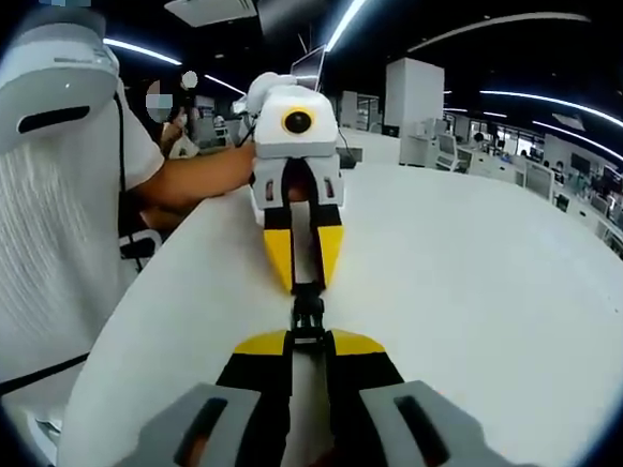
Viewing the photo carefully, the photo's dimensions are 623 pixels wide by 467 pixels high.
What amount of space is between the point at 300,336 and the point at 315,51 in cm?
92.6

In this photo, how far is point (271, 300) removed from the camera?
159mm

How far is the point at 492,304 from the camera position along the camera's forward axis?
142 millimetres

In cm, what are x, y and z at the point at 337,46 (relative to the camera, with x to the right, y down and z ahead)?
(48.7, -357.1, 326.2)

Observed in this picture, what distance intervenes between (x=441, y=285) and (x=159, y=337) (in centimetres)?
22.2

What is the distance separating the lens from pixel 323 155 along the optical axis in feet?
0.630

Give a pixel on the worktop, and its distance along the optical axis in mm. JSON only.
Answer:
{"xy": [484, 300], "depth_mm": 149}

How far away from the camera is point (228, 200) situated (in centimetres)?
33.7

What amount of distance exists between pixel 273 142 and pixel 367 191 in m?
0.253

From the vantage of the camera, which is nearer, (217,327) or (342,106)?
(217,327)

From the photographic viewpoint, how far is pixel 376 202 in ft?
1.101

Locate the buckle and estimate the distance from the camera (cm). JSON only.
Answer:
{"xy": [308, 313], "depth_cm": 14.2}

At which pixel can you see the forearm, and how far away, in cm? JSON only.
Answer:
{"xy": [199, 177], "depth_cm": 32.6}

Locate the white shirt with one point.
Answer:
(45, 257)

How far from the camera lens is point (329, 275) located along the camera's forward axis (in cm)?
16.8

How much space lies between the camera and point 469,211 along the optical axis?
326mm

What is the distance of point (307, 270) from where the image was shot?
0.627ft

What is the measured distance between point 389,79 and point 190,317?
487.2 cm

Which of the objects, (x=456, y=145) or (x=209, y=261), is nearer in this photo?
(x=209, y=261)

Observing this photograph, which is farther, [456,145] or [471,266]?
[456,145]

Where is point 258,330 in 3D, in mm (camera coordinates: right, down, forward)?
(-34, 62, 134)
